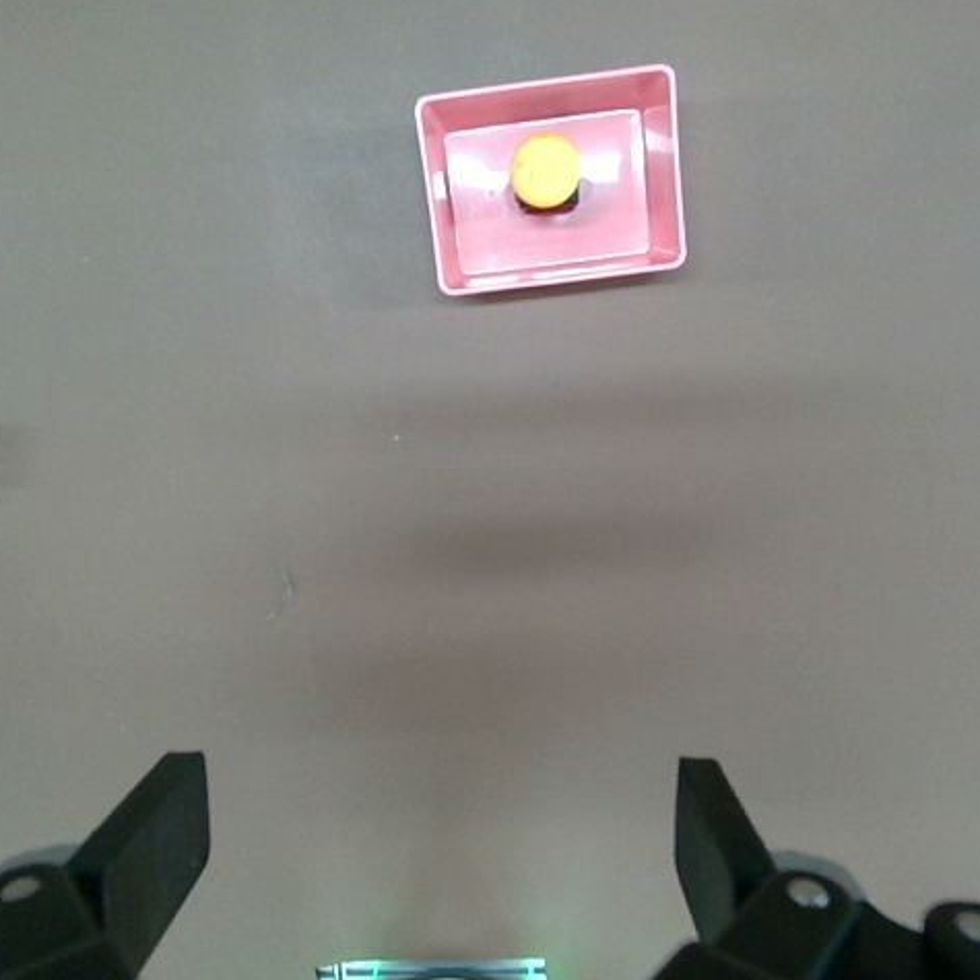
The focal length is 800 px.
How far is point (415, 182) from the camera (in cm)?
51.7
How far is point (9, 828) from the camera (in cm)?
64.8
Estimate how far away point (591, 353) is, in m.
0.544
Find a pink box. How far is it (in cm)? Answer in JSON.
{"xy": [624, 227], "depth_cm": 51.8}
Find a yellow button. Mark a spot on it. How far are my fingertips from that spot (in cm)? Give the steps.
Where the fingertips would meet: pixel (449, 778), depth ≈ 16.4 cm
Yellow button: pixel (545, 164), depth ≈ 43.5 cm
Ahead = object depth − fingertip depth = 43.5 − 16.4 = 27.1 cm
Right of the fingertips ≈ 3.4 cm
Down from the fingertips ≈ -23.7 cm
Total distance = √(ahead² + right² + down²) = √(27.1² + 3.4² + (-23.7)²) = 36.2 cm
